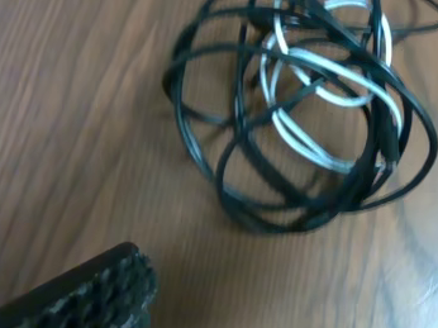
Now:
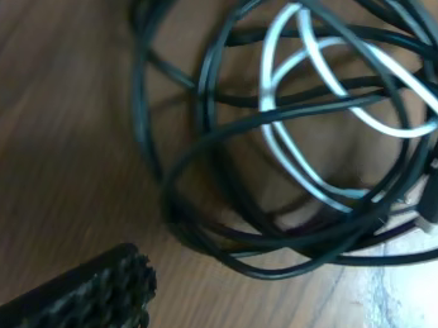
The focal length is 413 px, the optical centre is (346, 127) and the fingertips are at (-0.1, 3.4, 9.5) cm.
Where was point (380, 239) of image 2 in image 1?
[376, 188]
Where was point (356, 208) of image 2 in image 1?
[352, 168]
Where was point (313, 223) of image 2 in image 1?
[329, 188]
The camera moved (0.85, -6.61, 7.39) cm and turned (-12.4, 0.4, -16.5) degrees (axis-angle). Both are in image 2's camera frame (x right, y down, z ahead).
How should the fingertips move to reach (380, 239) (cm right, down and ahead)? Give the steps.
In image 1: (376, 188)
Lens distortion: small
With the camera's turn undone = (376, 188) rotated by (12.4, -0.4, 16.5) degrees = (367, 105)
Shift in y = 105 - 239 = -134 px
Pixels from centre = 105 - 127 = -22 px
Depth = (focal length * move down - pixels from centre * move ahead) / shift = (413 * (-6.61) - (-22) * 7.39) / (-134) = (-2729.93 - (-162.58)) / (-134) = -2567.35 / (-134) = 19.2 cm
Right of the camera = (x - centre x) * depth / focal length = (380 - 346) * 19.2 / 413 = 1.6 cm
Down from the camera = (y - centre y) * depth / focal length = (239 - 127) * 19.2 / 413 = 5.2 cm
Offset = (right, down, depth) - fingertips = (1.6, 5.2, 19.2) - (-0.1, 3.4, 9.5) = (1.7, 1.8, 9.7) cm
Between the fingers? no
